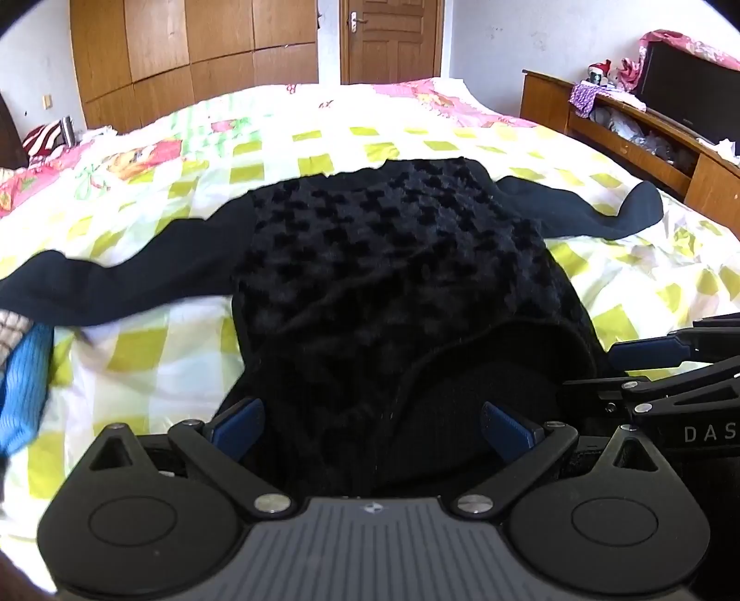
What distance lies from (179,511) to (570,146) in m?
0.861

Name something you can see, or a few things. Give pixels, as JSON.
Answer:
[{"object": "wooden cabinet", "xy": [648, 138]}]

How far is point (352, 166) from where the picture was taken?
19.20 inches

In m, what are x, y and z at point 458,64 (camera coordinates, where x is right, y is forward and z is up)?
(0.717, 2.243, 2.166)

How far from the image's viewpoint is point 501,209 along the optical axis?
365mm

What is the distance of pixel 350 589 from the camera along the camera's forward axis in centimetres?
4.0

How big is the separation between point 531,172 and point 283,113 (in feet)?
2.104

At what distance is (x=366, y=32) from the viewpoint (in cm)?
200.8

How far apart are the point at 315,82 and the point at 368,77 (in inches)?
28.15

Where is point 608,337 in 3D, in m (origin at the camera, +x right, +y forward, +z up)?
(0.212, 0.260, -0.014)

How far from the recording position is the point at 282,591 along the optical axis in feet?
0.125

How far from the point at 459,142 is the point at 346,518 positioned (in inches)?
25.54

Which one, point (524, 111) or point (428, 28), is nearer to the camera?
point (524, 111)

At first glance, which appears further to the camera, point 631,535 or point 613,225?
point 613,225

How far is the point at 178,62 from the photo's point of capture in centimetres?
139.7

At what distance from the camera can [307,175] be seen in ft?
1.486

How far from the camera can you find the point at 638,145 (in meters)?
0.796

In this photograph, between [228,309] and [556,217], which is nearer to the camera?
[228,309]
